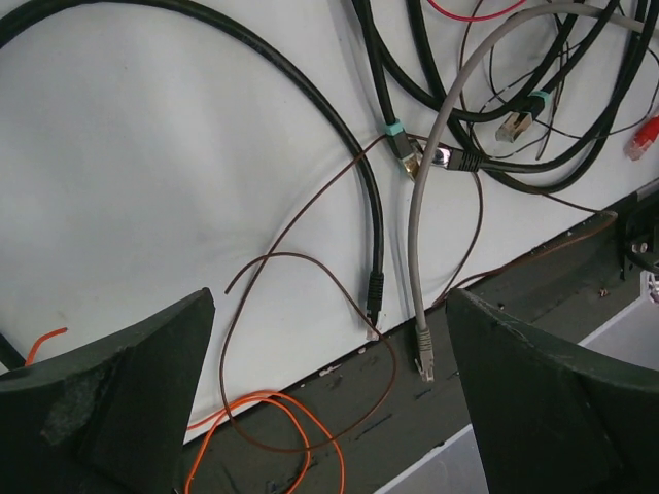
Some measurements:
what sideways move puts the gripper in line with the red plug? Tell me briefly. Roughly 27.2 centimeters right for the red plug.
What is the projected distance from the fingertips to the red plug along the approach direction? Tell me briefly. 21.0 centimeters in the pointing direction.
